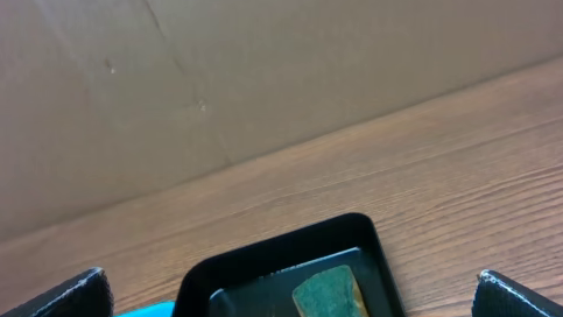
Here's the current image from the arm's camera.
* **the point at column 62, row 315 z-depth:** 77 mm
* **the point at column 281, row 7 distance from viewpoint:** 540 mm
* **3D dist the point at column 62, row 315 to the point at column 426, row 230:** 334 mm
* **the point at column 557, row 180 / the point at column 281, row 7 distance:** 401 mm
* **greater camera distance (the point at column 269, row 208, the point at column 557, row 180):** the point at column 269, row 208
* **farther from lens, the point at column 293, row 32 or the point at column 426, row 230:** the point at column 293, row 32
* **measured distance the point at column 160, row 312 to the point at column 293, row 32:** 407 mm
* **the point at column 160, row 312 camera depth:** 376 mm
